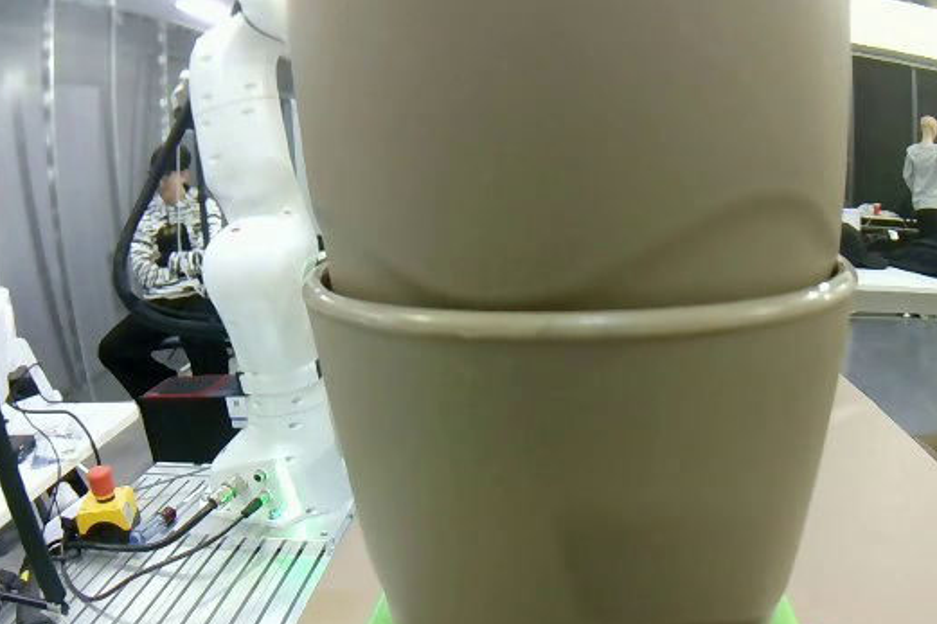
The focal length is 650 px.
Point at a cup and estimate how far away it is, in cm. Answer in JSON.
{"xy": [581, 484], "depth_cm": 7.1}
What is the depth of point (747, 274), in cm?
6.4
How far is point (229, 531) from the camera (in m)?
0.783
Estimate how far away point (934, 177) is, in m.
4.740
